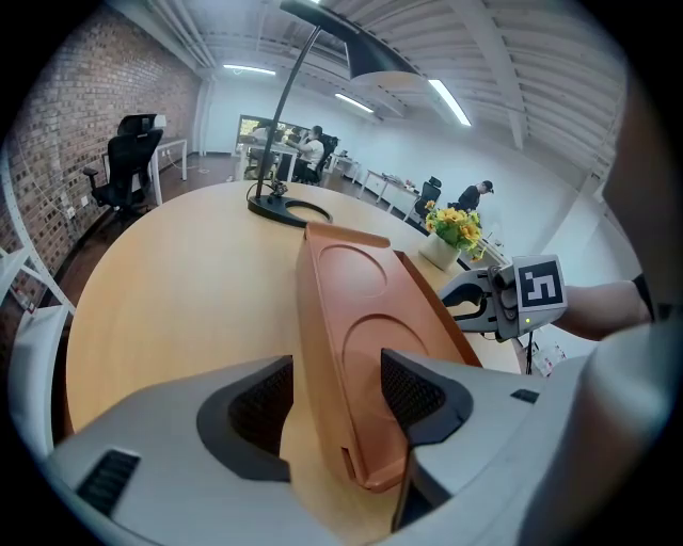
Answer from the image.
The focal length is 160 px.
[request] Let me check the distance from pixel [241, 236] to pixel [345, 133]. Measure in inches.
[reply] They're about 238.9 in apart.
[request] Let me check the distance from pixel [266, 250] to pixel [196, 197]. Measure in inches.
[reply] They're about 11.4 in apart.
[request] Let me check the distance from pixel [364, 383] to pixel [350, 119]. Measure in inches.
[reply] They're about 250.0 in apart.
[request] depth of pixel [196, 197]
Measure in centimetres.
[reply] Pixel [196, 197] sits about 31.4 cm away.
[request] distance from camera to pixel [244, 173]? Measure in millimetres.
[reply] I'd estimate 2682 mm.
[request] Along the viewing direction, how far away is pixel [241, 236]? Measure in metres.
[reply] About 0.267 m from the camera.
